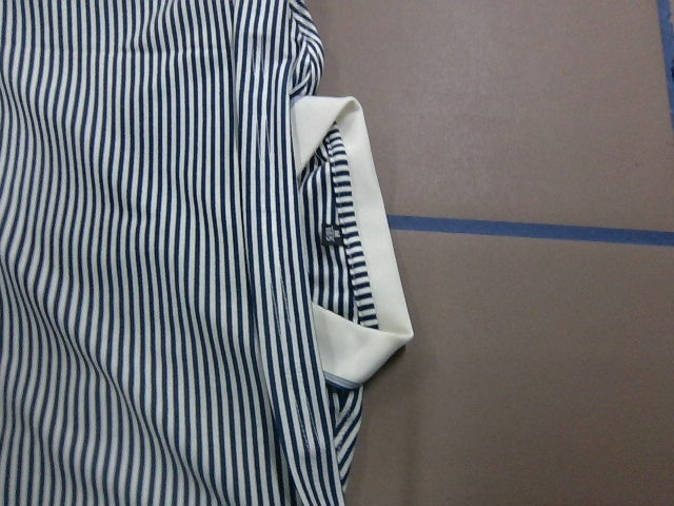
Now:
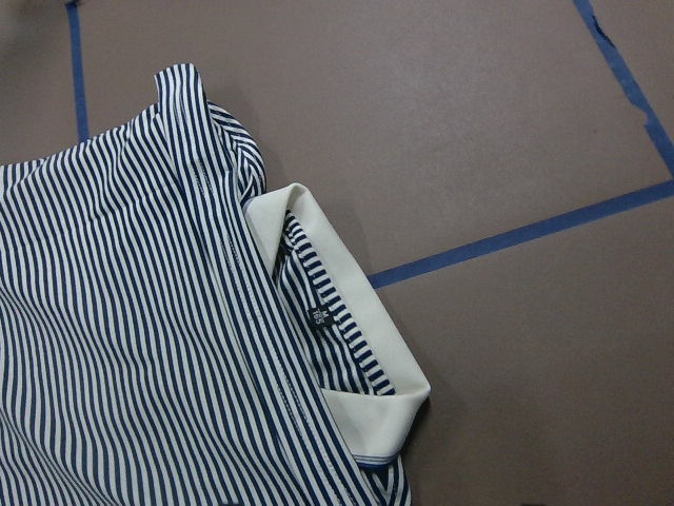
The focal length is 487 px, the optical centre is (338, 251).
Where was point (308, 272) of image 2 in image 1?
[334, 188]
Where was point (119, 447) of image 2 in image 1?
[85, 287]
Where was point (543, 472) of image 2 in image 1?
[484, 441]
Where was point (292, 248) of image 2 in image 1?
[326, 159]
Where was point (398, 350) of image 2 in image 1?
[394, 292]
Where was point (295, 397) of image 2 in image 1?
[285, 300]
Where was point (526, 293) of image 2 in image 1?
[524, 283]
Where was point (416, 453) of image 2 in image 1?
[378, 389]
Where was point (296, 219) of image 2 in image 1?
[340, 134]
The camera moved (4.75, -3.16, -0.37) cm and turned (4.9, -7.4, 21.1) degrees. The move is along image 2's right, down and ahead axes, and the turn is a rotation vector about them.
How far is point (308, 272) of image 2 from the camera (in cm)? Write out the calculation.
Same point in image 1: (334, 188)
Lens distortion: small
Without the rotation = (334, 188) rotated by (-4.9, 7.4, -21.1) degrees = (381, 223)
Parallax in x = 381 - 308 = 73 px
Pixels from centre = 381 - 338 = 43 px
Depth = (focal length * move right - pixels from centre * move ahead) / parallax = (487 * 4.75 - 43 * (-0.37)) / 73 = (2313.25 - (-15.91)) / 73 = 2329.16 / 73 = 31.9 cm
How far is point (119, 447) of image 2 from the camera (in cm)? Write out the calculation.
Same point in image 1: (85, 287)
Lens distortion: small
Without the rotation = (85, 287) rotated by (-4.9, 7.4, -21.1) degrees = (191, 400)
Parallax in x = 191 - 119 = 72 px
Pixels from centre = 191 - 338 = -147 px
Depth = (focal length * move right - pixels from centre * move ahead) / parallax = (487 * 4.75 - (-147) * (-0.37)) / 72 = (2313.25 - 54.39) / 72 = 2258.86 / 72 = 31.4 cm
